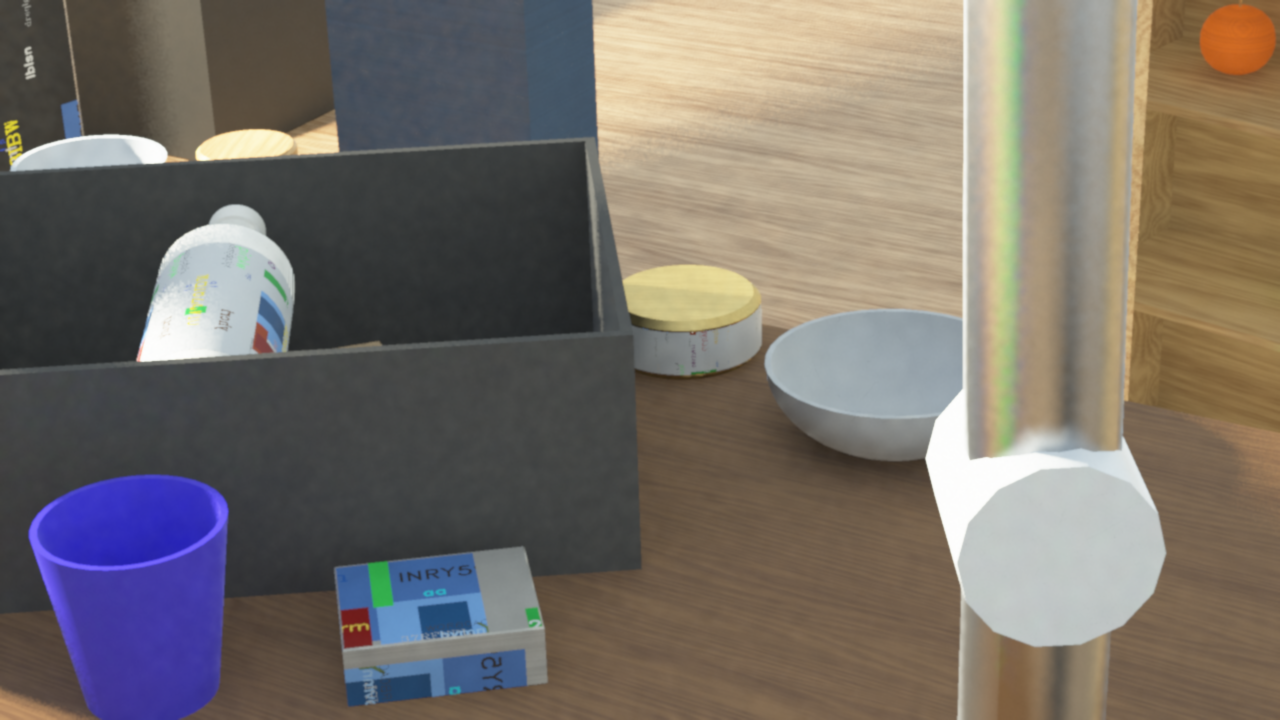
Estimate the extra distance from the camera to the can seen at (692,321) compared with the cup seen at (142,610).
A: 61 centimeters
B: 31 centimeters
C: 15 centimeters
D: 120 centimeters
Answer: B
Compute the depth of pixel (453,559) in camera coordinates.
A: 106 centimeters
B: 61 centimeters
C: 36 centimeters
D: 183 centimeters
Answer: A
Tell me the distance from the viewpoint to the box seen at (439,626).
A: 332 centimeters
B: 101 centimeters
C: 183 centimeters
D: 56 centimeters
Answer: B
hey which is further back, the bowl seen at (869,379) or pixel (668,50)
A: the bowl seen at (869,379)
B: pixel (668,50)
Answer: B
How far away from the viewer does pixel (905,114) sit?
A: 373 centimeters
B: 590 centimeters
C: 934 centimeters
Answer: A
